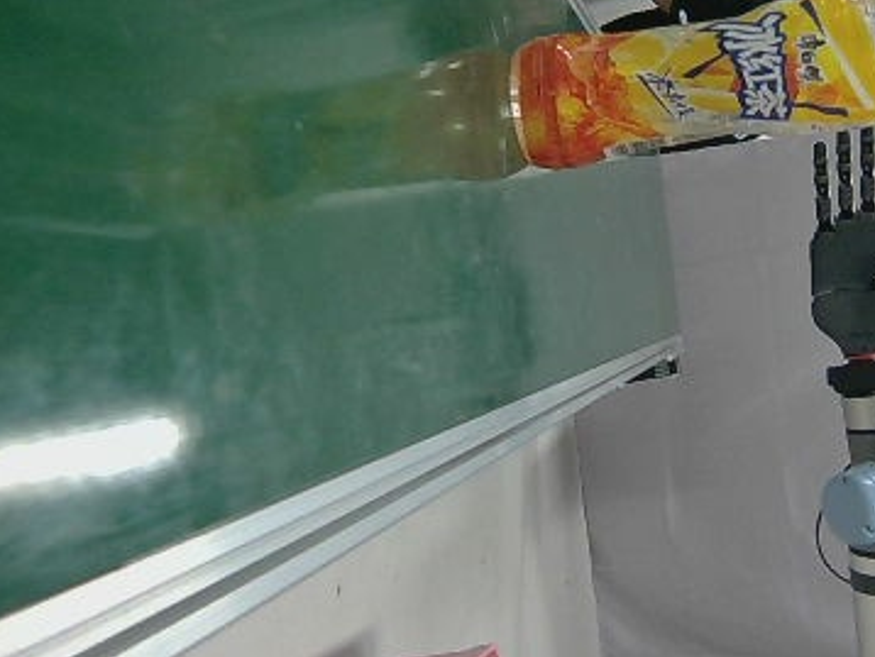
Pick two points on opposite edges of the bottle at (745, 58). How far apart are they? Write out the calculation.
Actual size ≈ 5.6 cm
Edge pixels: (739, 17), (756, 133)
Apparent size = √((756 − 739)² + (133 − 17)²) = 117 px
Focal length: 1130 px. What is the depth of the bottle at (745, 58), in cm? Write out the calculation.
Distance from the camera = focal length × actual size ÷ apparent size = 1130 × 5.6 ÷ 117 = 54.1 cm
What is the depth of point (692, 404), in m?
1.672
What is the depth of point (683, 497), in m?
1.673
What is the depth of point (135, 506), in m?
0.190
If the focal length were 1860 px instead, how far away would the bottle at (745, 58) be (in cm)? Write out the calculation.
Distance from the camera = focal length × actual size ÷ apparent size = 1860 × 5.6 ÷ 117 = 89.0 cm
